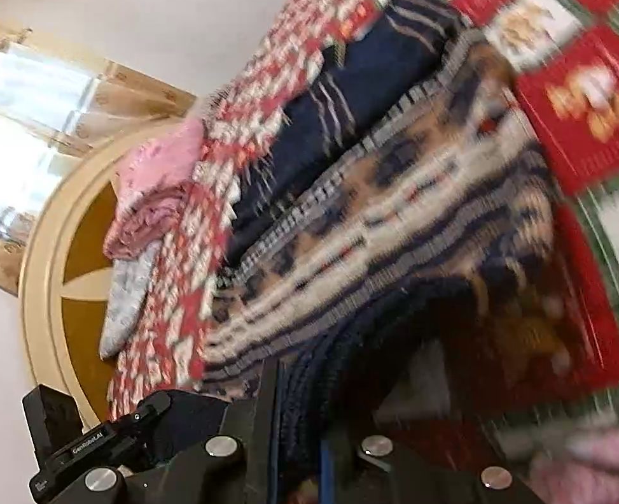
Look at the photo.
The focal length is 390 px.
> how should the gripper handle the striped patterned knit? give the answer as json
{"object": "striped patterned knit", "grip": "gentle but secure", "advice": "pinch a thick fold and lift slowly so the knit doesn't snag or stretch"}
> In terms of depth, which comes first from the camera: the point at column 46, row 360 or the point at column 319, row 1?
the point at column 319, row 1
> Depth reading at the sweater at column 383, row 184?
0.277m
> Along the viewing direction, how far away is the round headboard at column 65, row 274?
1.382m
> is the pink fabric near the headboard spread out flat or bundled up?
bundled up
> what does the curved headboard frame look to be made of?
wood, or something wood-like
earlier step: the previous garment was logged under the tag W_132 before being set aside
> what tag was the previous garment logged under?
W_132
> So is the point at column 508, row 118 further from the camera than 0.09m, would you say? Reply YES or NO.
YES
